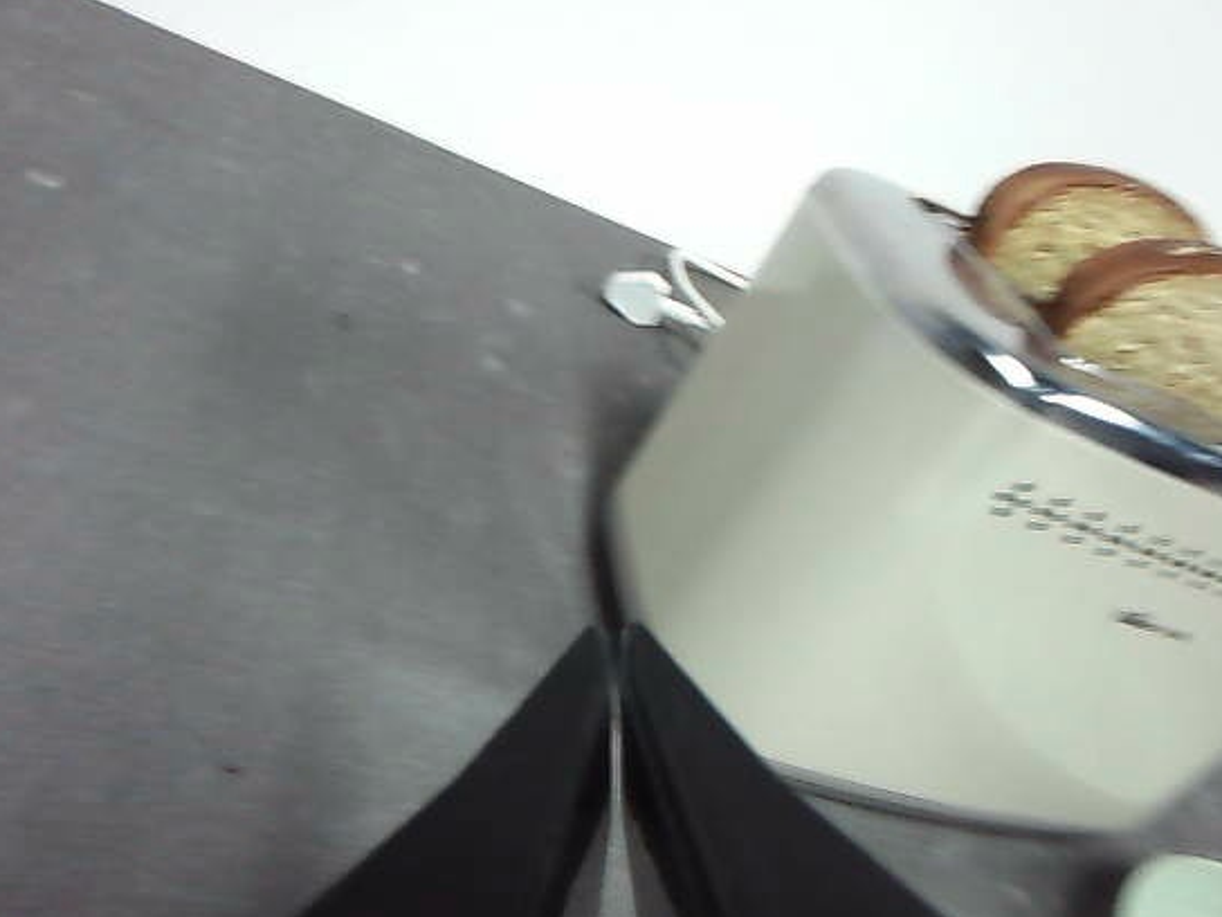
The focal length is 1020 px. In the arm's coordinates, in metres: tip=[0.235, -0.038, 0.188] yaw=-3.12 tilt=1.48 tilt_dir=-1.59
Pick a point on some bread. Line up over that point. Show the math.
Bread: at (1198, 336)
Spot straight below the gripper: below the picture
Offset right in the picture ≈ 0.177 m
Offset up in the picture ≈ 0.194 m
Picture right, in the arm's axes = (cos(yaw), sin(yaw)) = (cos(-3.12), sin(-3.12)) = (-1.000, -0.022)
Picture up, in the arm's axes = (-sin(yaw), cos(yaw)) = (0.022, -1.000)
Move = offset right * picture right + offset up * picture up = 0.177 * (-1.000, -0.022) + 0.194 * (0.022, -1.000) = (-0.173, -0.198) m
Goal = tip + move = (0.235, -0.038) + (-0.173, -0.198) = (0.062, -0.236) m
Length of the move = sqrt((-0.173)^2 + (-0.198)^2) = 0.263 m
Lined up before moving (within 0.02 m)? 0.263 >= 0.02, so no
